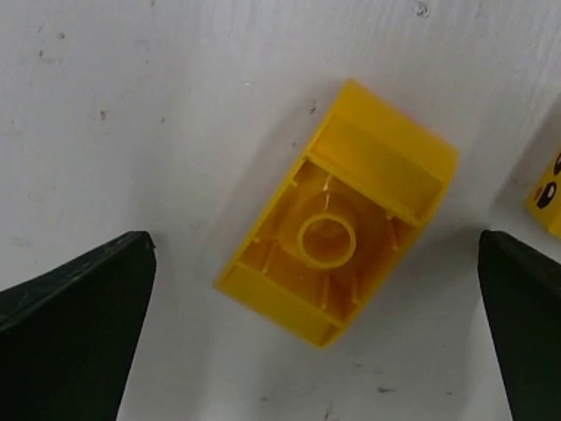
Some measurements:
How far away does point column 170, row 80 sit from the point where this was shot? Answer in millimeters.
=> 144 mm
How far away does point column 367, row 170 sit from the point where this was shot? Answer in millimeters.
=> 123 mm
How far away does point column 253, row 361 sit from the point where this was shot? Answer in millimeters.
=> 168 mm
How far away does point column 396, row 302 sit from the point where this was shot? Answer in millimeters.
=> 156 mm
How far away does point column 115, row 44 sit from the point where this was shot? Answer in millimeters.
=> 143 mm
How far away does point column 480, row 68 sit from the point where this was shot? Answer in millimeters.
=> 132 mm
